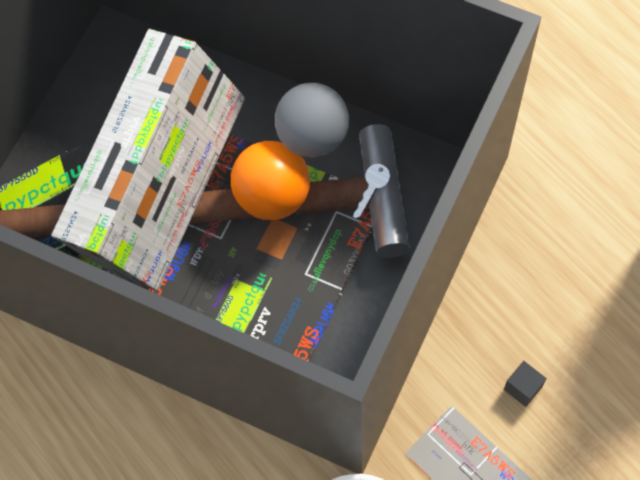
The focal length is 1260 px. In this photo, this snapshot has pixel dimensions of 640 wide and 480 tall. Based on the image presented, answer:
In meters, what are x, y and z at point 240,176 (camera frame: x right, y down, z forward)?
(-0.061, -0.049, 0.961)

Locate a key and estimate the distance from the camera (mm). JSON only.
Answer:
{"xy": [374, 183], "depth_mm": 1010}

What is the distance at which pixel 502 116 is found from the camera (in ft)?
2.904

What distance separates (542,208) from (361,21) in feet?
0.746

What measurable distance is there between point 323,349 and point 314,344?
0.052 feet

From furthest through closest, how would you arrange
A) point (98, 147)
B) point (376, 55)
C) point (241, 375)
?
1. point (376, 55)
2. point (98, 147)
3. point (241, 375)

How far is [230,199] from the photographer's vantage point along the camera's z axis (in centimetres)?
100.8

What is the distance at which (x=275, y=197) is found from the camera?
0.955 m

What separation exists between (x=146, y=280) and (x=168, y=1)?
0.267 m

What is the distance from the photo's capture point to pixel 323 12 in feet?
3.191

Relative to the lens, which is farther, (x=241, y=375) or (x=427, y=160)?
(x=427, y=160)

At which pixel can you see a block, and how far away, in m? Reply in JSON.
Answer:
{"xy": [524, 383], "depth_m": 0.966}

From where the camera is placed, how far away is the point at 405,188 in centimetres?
105.8

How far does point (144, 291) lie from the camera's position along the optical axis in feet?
2.618

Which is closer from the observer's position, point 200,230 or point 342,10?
point 342,10

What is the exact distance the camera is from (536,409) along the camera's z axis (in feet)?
3.231

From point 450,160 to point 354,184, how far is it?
10.0cm

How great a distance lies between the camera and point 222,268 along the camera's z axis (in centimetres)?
102.0

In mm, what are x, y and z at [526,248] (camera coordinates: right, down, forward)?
(170, 7, 1037)
